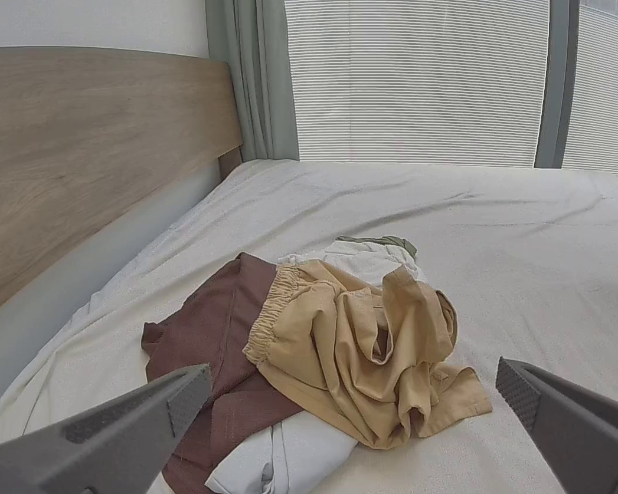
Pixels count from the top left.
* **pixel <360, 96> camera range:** 1.330 meters
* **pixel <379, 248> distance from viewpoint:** 0.607 meters
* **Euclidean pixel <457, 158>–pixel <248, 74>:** 1.093 meters
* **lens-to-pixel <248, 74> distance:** 1.210 meters
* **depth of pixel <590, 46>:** 0.922 meters
